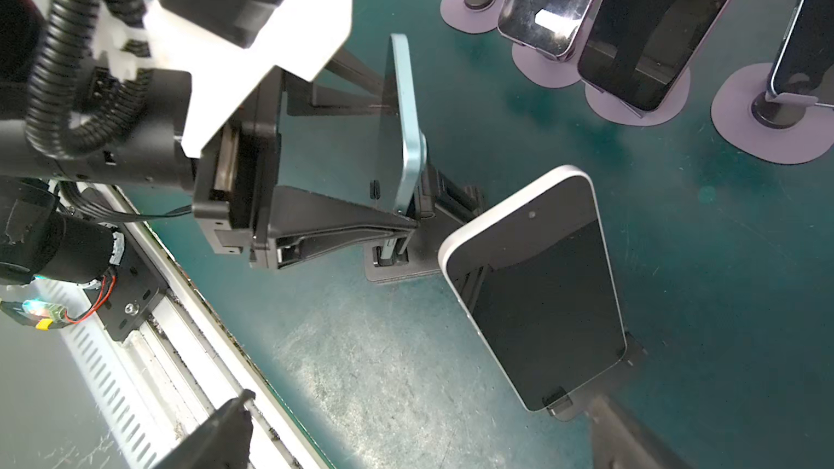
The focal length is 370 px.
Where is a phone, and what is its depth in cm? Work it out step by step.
Pixel: (523, 263)
Endpoints: (479, 332), (607, 252)
Span in the image = sqrt((607 - 479)**2 + (332 - 252)**2) = 151 px
Real span ~ 7.1 cm
Depth = focal length * real span / span in the image = 370 * 7.1 / 151 = 17.4 cm
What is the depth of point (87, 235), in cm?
37.5
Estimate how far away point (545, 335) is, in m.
0.194
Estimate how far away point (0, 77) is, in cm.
12.4
